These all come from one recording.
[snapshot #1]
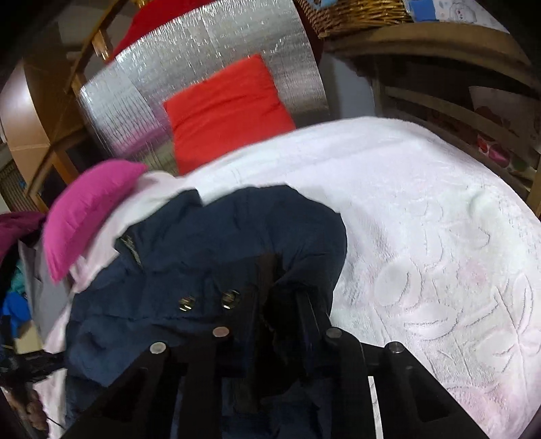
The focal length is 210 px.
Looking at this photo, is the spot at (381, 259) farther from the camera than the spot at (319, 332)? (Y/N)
Y

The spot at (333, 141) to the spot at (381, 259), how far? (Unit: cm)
29.2

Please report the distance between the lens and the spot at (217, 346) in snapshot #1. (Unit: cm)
6.7

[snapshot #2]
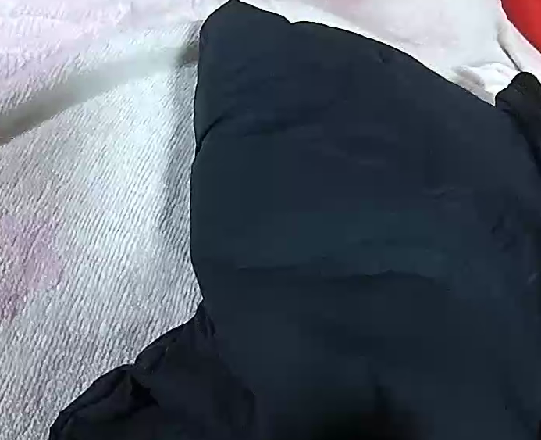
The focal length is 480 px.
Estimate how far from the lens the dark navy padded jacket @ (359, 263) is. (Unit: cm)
14.5

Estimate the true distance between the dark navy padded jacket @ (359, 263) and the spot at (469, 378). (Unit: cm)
4.8

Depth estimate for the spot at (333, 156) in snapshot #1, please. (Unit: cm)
32.3

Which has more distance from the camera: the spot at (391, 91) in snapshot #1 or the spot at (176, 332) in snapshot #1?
spot at (391, 91) in snapshot #1

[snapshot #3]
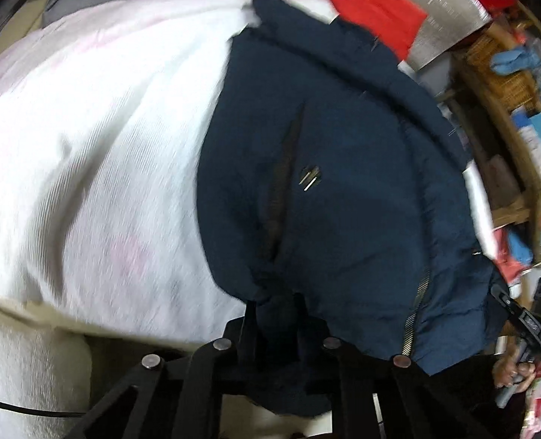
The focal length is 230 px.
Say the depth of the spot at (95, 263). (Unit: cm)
9.5

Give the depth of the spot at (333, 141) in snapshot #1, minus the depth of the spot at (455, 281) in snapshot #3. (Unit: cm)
18.4

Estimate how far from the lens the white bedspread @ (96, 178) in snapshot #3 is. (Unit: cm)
10.1

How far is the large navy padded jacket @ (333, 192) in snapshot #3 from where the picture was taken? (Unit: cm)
16.1

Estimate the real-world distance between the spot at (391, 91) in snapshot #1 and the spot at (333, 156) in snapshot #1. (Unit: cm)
61.4

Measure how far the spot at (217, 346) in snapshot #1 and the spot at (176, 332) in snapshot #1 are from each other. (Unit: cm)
10.3

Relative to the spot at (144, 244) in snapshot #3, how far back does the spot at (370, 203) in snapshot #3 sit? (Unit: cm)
6.3

